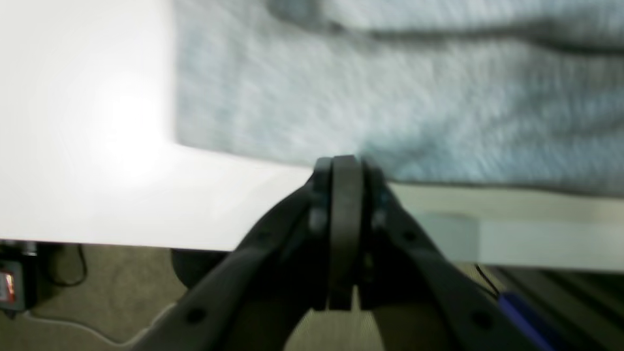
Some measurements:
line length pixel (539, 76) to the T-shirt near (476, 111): 3.0 cm
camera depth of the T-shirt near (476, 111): 15.4 cm
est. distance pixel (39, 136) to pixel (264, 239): 15.3 cm
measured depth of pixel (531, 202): 16.5 cm
